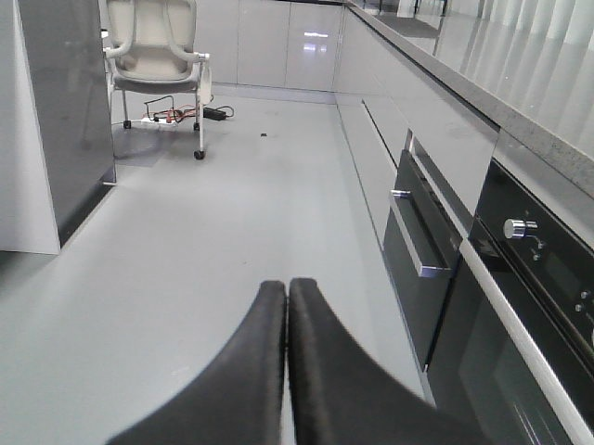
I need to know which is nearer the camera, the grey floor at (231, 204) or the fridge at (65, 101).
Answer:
the fridge
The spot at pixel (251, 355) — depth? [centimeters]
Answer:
8.1 cm
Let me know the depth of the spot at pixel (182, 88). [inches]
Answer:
97.0 in
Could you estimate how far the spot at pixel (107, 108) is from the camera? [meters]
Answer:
2.070 m
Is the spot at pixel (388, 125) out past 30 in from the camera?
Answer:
yes
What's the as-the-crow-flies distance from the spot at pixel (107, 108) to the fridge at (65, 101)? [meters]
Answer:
0.409 m
